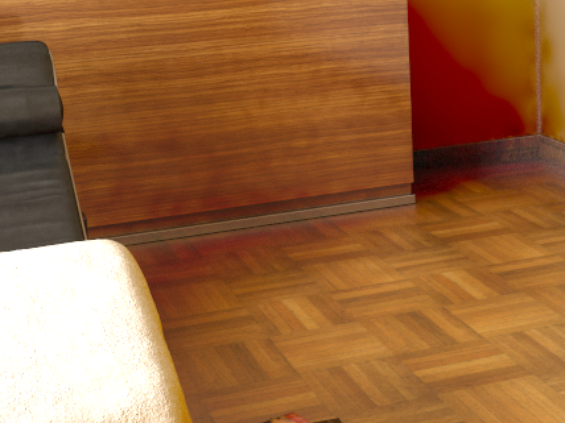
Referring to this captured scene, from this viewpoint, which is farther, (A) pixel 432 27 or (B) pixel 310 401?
(A) pixel 432 27

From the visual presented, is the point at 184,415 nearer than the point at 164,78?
Yes

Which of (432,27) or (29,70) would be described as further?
(432,27)

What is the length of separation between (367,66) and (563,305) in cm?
128

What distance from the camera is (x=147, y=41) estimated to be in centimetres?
395

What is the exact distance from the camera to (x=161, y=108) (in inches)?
159

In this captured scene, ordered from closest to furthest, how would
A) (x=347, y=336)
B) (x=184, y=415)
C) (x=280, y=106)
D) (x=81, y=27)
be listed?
(x=184, y=415) → (x=347, y=336) → (x=81, y=27) → (x=280, y=106)

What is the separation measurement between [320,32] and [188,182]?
0.71m

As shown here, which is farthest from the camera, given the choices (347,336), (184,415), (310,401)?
(347,336)

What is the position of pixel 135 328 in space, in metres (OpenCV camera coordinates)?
(-0.26, 0.21, 2.16)

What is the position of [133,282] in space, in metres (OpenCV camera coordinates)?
(-0.28, 0.13, 2.27)

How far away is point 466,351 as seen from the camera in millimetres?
3065

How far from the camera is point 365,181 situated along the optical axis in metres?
4.33

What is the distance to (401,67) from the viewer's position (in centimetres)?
426

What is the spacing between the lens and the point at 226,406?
2846mm

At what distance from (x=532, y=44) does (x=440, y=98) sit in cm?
48

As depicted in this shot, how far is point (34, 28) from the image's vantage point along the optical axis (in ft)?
12.6

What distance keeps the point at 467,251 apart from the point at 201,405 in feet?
4.30

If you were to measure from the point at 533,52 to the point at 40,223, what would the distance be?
2628mm

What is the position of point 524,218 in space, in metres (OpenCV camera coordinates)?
(0.86, 0.02, 4.16)

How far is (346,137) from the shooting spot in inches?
168

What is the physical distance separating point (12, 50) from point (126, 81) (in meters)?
0.69

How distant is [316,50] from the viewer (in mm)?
4142
